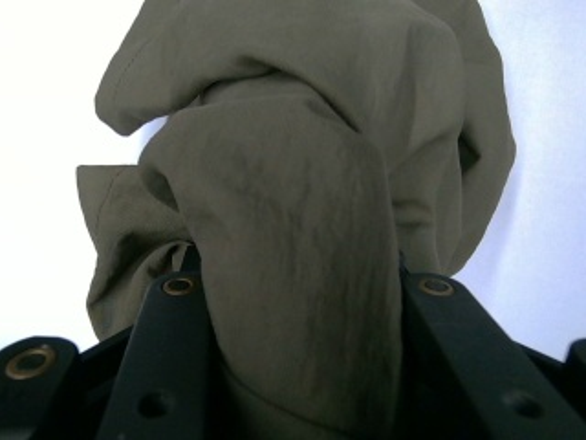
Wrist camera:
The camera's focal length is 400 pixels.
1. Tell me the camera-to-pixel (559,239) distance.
23.3 cm
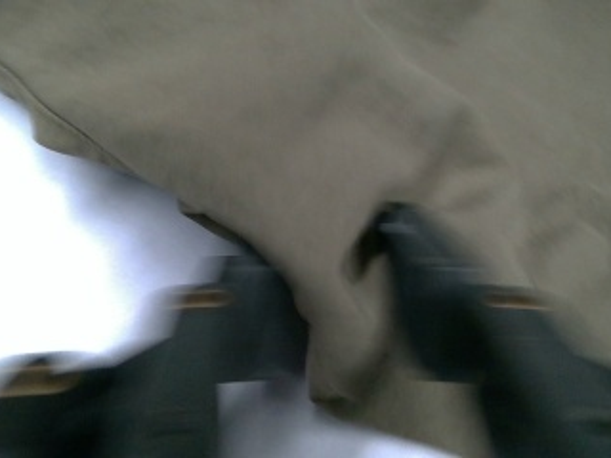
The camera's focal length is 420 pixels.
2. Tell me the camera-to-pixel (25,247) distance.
11.2 cm
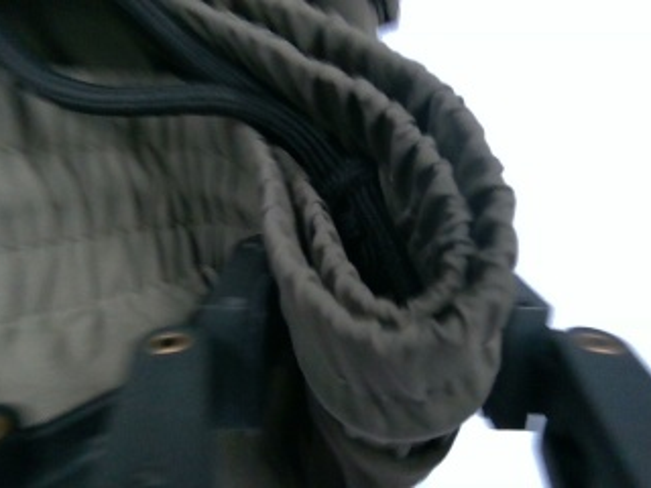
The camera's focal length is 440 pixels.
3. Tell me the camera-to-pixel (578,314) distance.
16.4 cm
